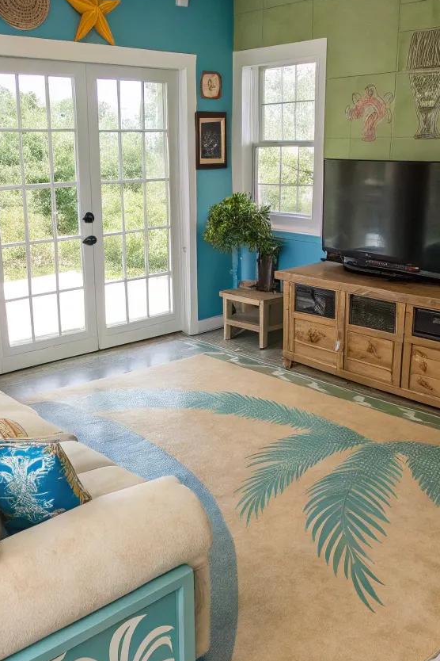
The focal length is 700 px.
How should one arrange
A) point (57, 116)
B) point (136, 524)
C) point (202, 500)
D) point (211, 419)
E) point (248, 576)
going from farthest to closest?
point (57, 116)
point (211, 419)
point (202, 500)
point (248, 576)
point (136, 524)

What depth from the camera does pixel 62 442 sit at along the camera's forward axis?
266 centimetres

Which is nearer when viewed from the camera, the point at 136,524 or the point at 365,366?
the point at 136,524

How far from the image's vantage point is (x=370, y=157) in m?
4.85

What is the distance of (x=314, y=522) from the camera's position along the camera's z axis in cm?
299

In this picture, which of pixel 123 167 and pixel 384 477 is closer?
pixel 384 477

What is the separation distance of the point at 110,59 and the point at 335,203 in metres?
1.88

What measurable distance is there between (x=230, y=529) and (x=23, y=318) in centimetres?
264

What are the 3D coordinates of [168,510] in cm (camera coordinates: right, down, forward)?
(-13, 46, 177)

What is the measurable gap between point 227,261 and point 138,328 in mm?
1031

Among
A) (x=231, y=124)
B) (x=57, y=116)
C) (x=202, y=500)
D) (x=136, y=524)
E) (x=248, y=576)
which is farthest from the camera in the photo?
(x=231, y=124)

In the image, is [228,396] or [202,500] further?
[228,396]

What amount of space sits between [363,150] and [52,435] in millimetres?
3269

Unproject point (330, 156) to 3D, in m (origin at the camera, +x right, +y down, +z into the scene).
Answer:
(0.80, -1.26, 5.15)

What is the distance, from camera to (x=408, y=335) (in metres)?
4.20

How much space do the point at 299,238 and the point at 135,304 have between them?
140cm

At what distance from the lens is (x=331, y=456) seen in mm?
3592

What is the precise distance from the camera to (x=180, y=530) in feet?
5.74

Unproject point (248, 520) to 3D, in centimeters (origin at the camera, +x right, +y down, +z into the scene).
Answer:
(12, 81, 300)

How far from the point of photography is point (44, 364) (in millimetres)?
5099

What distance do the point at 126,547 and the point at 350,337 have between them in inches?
124

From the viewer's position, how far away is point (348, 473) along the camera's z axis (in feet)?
11.2

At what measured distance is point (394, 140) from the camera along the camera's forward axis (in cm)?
469
